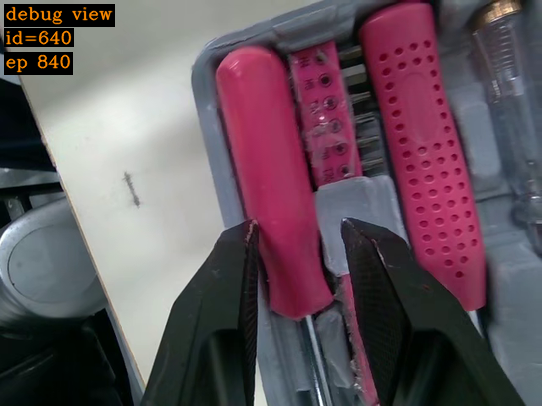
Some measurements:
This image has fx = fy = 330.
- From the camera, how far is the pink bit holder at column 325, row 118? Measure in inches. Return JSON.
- {"estimate_in": 4.4}
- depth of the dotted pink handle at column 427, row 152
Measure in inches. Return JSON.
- {"estimate_in": 4.4}
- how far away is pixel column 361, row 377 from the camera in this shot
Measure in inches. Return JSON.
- {"estimate_in": 4.6}
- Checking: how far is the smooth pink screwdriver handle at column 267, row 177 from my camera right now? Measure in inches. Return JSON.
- {"estimate_in": 4.2}
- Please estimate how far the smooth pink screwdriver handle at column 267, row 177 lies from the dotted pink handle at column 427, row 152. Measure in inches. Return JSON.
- {"estimate_in": 2.2}
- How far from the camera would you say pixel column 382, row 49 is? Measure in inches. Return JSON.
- {"estimate_in": 4.3}
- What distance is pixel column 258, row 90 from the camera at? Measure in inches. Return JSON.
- {"estimate_in": 4.2}
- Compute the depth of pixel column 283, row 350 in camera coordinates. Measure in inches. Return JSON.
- {"estimate_in": 4.9}
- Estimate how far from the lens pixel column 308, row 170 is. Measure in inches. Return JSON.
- {"estimate_in": 4.6}
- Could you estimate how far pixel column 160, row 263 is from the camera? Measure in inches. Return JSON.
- {"estimate_in": 6.0}
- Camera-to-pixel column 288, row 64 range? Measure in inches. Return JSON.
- {"estimate_in": 4.5}
